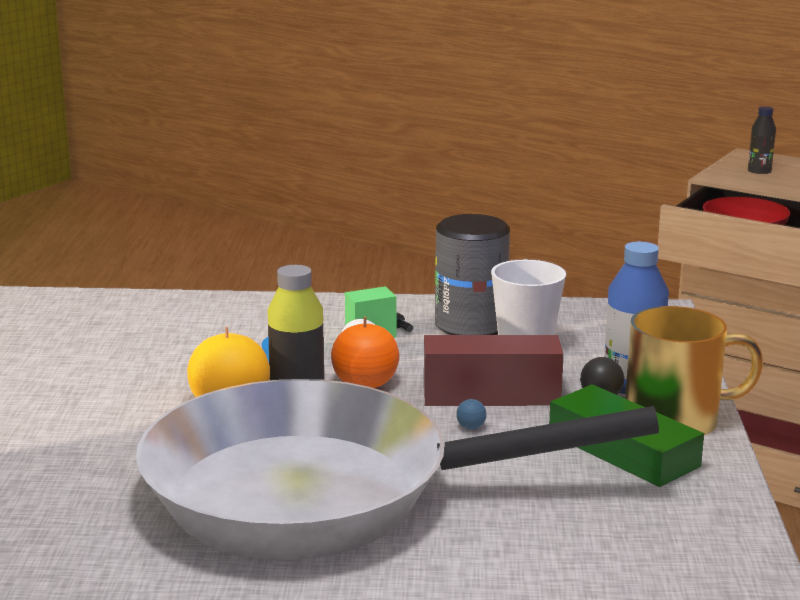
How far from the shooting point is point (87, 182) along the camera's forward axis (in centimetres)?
488.5

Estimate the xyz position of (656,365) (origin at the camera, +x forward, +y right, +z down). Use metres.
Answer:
(1.172, 0.217, 0.056)

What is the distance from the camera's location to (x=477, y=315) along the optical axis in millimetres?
1378

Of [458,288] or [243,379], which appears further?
[458,288]

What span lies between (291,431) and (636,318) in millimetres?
317

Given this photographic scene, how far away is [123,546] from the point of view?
1027mm

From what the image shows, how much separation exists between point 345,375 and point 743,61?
2.494m

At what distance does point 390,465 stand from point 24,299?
0.544 m

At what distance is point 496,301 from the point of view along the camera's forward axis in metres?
1.332

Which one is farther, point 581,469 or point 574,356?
point 574,356

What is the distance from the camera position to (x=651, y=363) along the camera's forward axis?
117.4cm

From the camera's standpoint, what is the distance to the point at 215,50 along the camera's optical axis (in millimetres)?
4388

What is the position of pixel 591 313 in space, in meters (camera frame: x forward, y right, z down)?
(1.453, 0.201, 0.014)

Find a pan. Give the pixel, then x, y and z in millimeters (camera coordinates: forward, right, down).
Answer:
(322, 462), at (1140, -64, 134)

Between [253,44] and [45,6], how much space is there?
33.32 inches

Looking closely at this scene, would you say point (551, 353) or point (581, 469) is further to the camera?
point (551, 353)

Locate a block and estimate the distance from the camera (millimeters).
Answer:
[372, 307], 1369 millimeters

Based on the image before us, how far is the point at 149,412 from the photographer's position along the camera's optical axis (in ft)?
4.047

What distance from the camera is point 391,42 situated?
4.024 m
